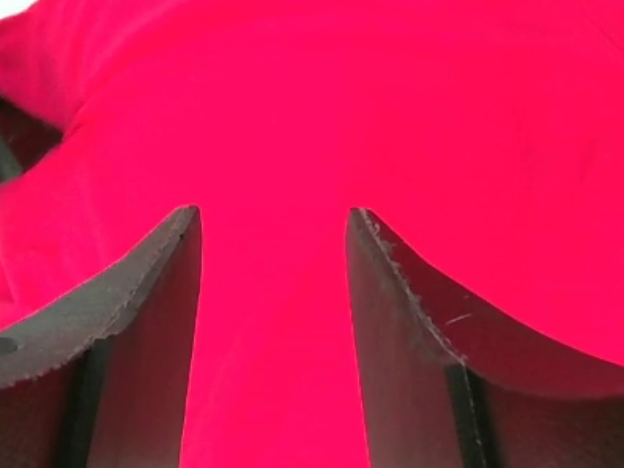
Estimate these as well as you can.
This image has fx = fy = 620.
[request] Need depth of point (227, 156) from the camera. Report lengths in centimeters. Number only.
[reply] 45.2
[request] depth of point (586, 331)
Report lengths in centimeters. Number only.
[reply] 32.7
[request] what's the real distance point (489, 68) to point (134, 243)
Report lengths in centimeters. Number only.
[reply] 30.6
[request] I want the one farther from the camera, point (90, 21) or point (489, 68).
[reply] point (90, 21)
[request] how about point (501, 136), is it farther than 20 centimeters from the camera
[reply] Yes
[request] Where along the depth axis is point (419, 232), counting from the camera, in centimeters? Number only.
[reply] 37.3
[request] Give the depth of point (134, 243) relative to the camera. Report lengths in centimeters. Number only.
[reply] 49.6
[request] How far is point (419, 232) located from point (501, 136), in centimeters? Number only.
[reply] 7.3
